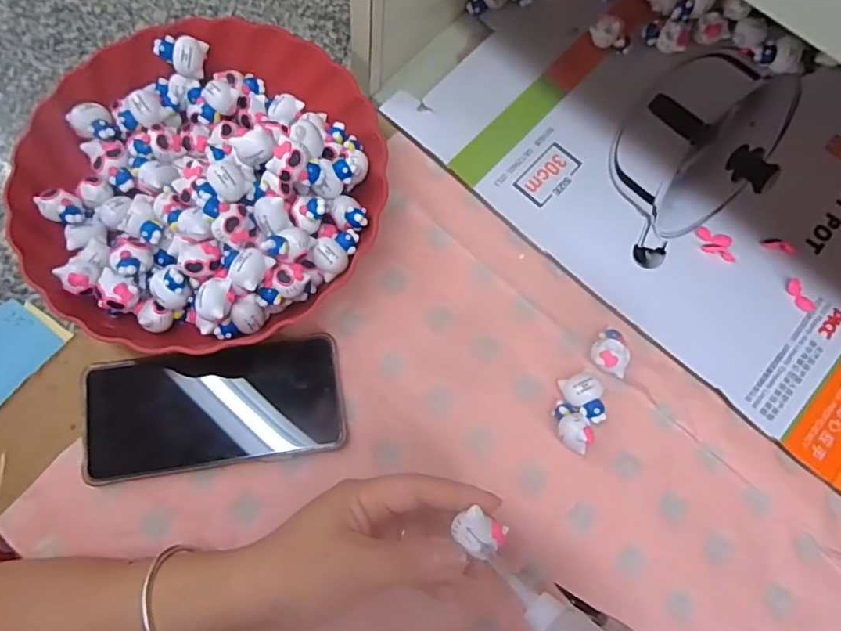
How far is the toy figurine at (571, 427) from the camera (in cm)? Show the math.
Edges: (570, 405), (579, 454)
Real size: about 3.3 cm
Apparent size = sqrt((579 - 570)^2 + (454 - 405)^2) = 50 px
Focal length: about 560 px
Depth = focal length * real size / apparent size = 560 * 3.3 / 50 = 37.0 cm
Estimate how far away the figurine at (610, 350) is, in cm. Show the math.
Edges: (592, 343), (629, 362)
Real size: about 2.9 cm
Apparent size = sqrt((629 - 592)^2 + (362 - 343)^2) = 42 px
Depth = focal length * real size / apparent size = 560 * 2.9 / 42 = 38.7 cm
